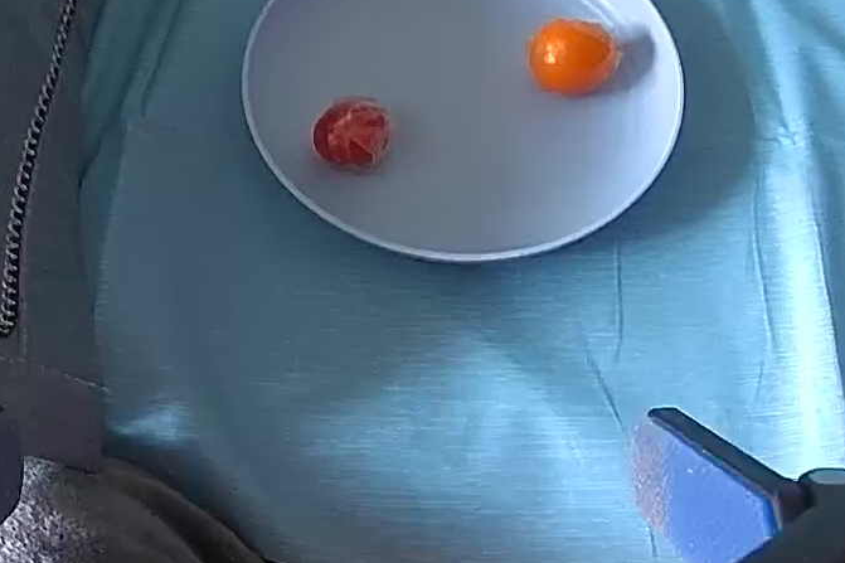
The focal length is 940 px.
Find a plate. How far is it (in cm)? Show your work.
Pixel: (419, 15)
Edge pixels: (242, 88), (683, 88)
Span in the image = 683 − 242 = 441 px
Physical span ≈ 19.6 cm
Depth = focal length × physical span ÷ span in the image = 940 × 19.6 ÷ 441 = 41.8 cm
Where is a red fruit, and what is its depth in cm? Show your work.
Pixel: (357, 129)
Edge pixels: (314, 129), (390, 138)
Span in the image = √((390 − 314)² + (138 − 129)²) = 77 px
Physical span ≈ 3.2 cm
Depth = focal length × physical span ÷ span in the image = 940 × 3.2 ÷ 77 = 39.1 cm
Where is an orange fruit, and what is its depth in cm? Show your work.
Pixel: (573, 54)
Edge pixels: (528, 46), (616, 68)
Span in the image = √((616 − 528)² + (68 − 46)²) = 91 px
Physical span ≈ 4.1 cm
Depth = focal length × physical span ÷ span in the image = 940 × 4.1 ÷ 91 = 42.4 cm
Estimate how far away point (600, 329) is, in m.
0.36
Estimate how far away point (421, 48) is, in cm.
43.6
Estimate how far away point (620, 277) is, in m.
0.37
